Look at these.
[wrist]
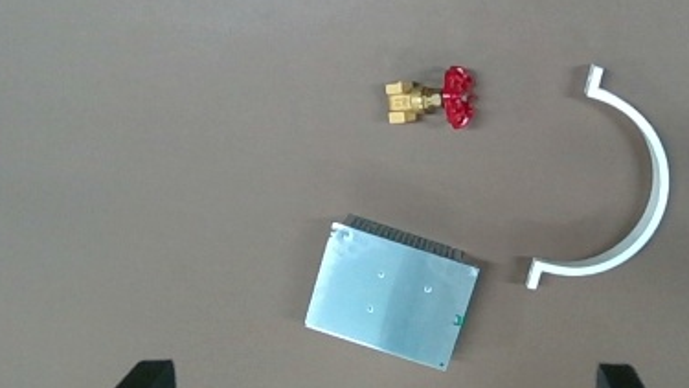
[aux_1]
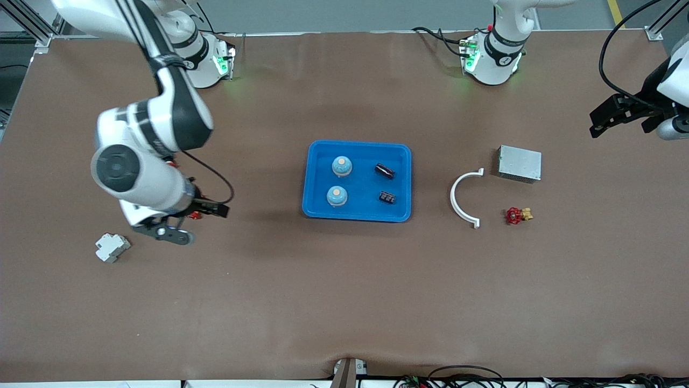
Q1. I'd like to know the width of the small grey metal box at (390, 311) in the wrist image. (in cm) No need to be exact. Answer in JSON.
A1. {"answer_cm": 13}

